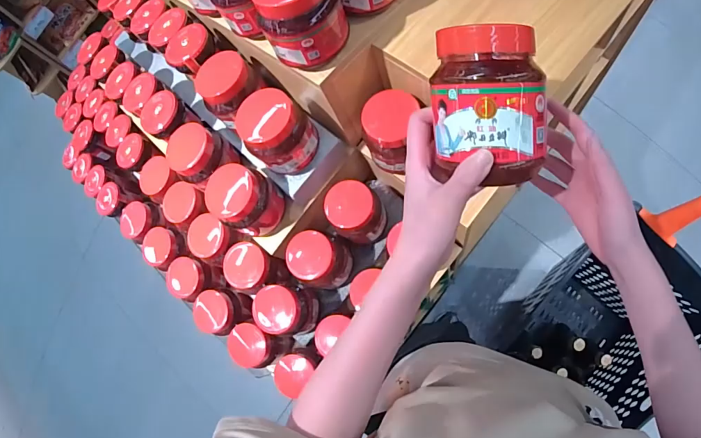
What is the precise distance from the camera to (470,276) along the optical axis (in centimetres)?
136.3

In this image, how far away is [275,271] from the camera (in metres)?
0.675

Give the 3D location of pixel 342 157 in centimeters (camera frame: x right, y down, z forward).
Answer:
(-1.3, -9.1, 62.6)

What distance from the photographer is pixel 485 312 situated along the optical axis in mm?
1323

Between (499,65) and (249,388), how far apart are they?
1281 millimetres

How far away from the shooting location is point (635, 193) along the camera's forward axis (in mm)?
1287

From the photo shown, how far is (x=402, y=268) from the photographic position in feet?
1.038

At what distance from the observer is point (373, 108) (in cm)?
51.2

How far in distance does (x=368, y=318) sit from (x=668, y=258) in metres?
0.749

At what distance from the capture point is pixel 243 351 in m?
0.670

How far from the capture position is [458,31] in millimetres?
265

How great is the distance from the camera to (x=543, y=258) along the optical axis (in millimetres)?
1341

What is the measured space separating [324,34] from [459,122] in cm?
20.4

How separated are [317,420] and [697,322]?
0.902 meters

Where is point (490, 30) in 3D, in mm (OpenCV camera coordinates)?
(88, -131, 259)

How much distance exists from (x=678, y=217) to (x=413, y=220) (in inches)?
24.55

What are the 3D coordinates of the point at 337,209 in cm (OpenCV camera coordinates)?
(-2.2, -1.7, 70.8)
